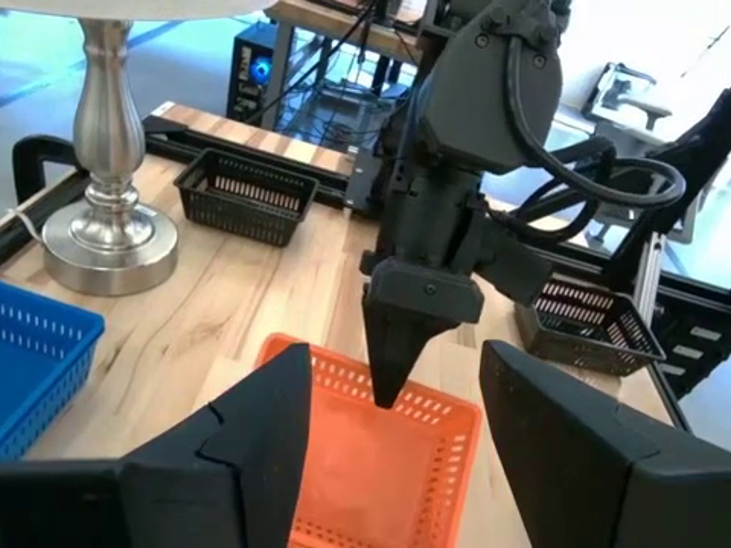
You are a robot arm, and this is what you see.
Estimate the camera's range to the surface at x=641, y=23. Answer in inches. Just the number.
136.9

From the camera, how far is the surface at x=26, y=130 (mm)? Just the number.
2156

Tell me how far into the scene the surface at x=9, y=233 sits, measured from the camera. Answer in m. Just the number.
0.474

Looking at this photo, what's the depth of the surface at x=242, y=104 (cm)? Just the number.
277.8

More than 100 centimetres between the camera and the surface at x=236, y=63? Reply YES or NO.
YES.

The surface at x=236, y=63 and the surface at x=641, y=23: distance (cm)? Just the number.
280.0

